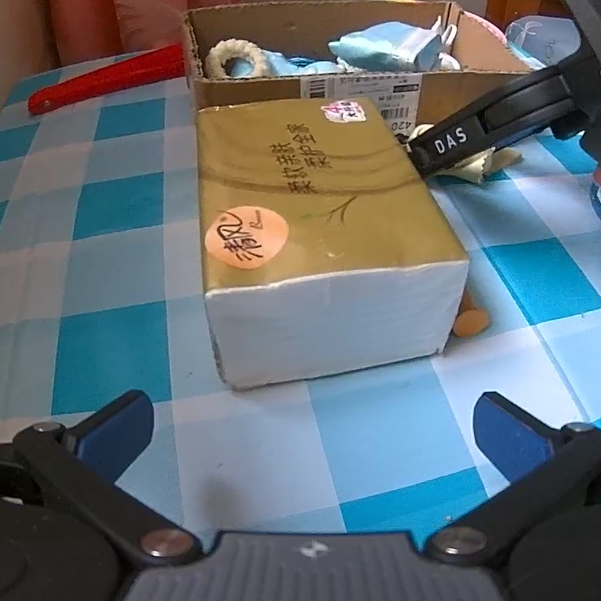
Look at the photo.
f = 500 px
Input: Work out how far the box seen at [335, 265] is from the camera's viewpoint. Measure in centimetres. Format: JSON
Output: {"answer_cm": 16.5}
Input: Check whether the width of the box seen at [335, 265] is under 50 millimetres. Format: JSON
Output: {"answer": false}
